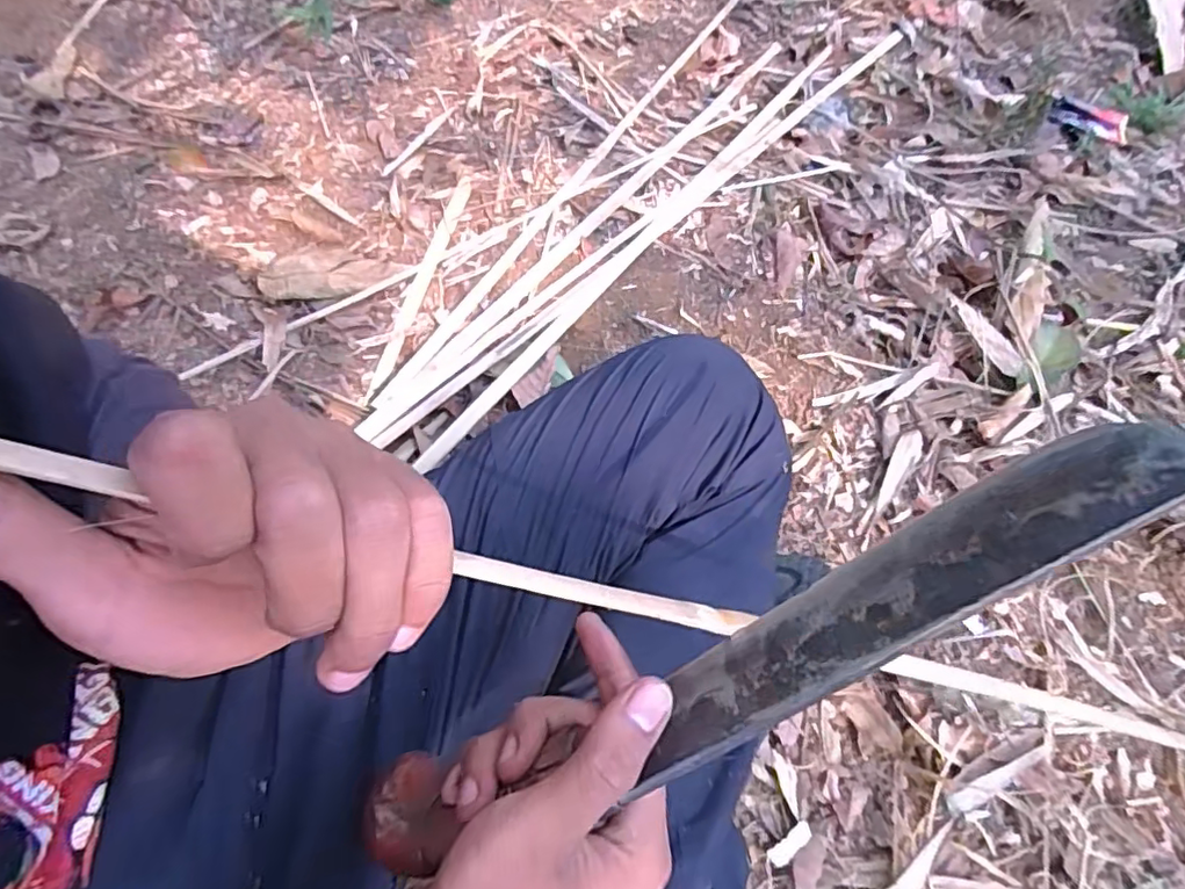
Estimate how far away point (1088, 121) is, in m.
0.89
